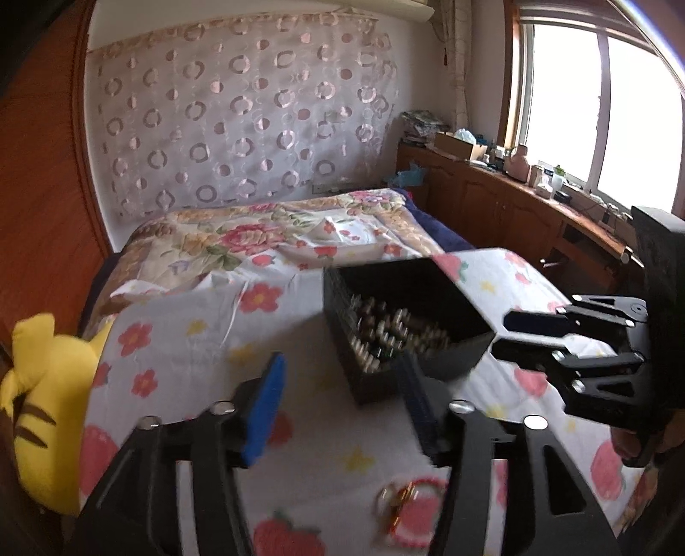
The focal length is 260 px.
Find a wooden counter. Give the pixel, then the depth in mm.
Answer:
(535, 214), 1034 mm

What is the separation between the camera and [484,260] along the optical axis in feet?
1.304

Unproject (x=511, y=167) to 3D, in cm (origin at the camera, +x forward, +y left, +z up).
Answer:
(126.6, -106.5, 77.6)

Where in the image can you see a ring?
(407,509)

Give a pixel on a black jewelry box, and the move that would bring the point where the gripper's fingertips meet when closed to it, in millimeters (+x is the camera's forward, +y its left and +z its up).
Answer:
(403, 325), offset (116, -59, 2)

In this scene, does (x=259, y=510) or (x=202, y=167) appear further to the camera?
(x=202, y=167)

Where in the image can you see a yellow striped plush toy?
(39, 411)

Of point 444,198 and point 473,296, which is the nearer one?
point 473,296

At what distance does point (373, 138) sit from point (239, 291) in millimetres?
1956

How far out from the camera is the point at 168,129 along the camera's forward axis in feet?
4.037

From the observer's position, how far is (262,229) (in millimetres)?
1017

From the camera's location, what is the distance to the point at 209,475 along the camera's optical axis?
4.5cm

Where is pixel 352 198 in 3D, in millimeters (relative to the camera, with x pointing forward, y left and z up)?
(1276, -51, 470)

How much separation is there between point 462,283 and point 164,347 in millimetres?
384

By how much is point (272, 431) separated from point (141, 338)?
0.634 ft

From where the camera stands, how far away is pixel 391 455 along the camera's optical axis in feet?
0.556

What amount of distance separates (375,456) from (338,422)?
4.1 centimetres

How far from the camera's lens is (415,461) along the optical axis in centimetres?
16.4

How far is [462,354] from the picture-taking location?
194 mm

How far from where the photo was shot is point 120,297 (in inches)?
20.41

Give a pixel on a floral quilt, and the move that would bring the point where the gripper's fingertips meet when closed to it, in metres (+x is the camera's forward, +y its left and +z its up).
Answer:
(266,240), offset (0.819, 0.285, 0.226)

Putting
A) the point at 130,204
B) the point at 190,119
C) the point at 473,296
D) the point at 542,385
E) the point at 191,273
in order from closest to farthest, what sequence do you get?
the point at 542,385
the point at 473,296
the point at 191,273
the point at 190,119
the point at 130,204
